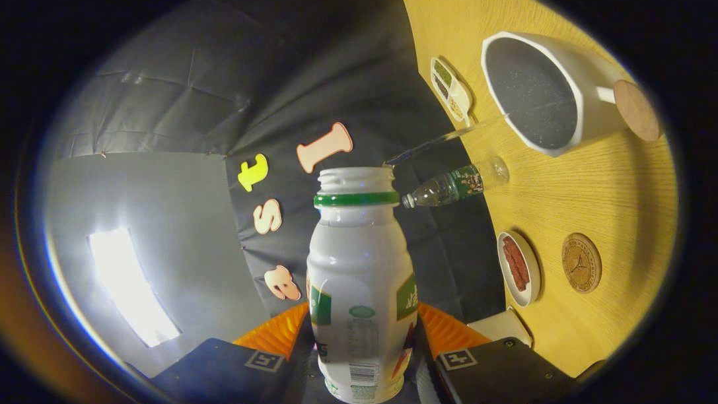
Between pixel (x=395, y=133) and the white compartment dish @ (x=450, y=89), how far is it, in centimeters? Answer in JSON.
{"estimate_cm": 37.6}
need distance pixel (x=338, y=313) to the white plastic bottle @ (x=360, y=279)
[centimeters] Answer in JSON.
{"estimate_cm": 2.2}
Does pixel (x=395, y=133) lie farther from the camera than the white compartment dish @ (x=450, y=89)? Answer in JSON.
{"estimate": true}
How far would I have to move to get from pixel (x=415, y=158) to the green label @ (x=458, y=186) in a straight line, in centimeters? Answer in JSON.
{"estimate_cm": 41.0}
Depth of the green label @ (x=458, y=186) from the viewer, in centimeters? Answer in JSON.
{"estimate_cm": 35.4}
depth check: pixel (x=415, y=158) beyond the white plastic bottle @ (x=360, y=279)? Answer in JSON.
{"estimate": true}
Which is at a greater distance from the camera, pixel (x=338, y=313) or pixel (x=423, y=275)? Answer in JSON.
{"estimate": "pixel (x=423, y=275)"}
